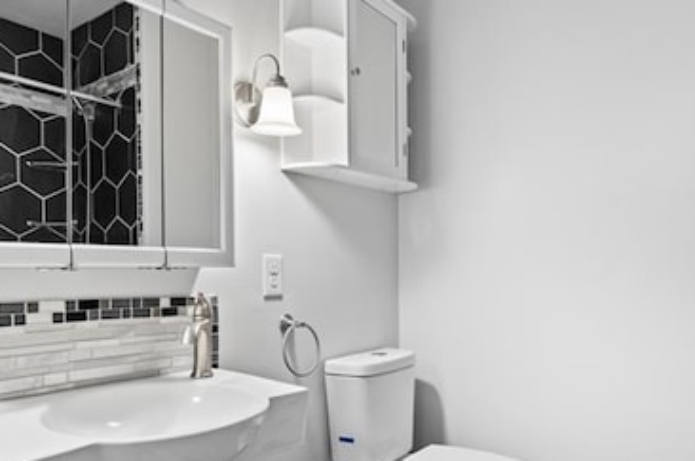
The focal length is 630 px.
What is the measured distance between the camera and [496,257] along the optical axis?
7.38 feet

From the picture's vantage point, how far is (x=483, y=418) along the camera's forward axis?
225 cm

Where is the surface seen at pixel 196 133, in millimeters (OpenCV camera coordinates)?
(-389, -247, 1639)

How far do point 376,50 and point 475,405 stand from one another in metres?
1.30

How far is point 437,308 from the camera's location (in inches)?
93.6

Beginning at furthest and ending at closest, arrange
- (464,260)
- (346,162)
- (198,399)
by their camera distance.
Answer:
(464,260) → (346,162) → (198,399)

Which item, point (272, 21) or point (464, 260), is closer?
point (272, 21)

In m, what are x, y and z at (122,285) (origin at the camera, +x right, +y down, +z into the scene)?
(-0.52, 0.13, 1.46)

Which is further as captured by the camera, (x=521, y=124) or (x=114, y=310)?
(x=521, y=124)

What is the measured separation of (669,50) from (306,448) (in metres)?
1.67

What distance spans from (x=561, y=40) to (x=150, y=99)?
137 centimetres

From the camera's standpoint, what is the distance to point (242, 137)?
71.2 inches

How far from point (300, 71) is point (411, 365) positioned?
1057mm

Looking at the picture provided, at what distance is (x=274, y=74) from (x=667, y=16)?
1211mm

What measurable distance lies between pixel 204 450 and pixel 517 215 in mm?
1505

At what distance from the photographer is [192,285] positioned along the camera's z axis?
1.62 meters

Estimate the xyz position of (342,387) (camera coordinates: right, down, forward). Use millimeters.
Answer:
(-16, 511, 2012)

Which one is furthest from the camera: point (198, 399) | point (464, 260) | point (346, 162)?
point (464, 260)

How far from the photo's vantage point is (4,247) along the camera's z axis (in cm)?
121

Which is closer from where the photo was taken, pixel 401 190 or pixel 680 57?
pixel 680 57

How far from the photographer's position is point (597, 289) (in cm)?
203

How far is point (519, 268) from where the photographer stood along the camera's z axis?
2.19 metres

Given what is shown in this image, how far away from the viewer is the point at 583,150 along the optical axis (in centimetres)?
208
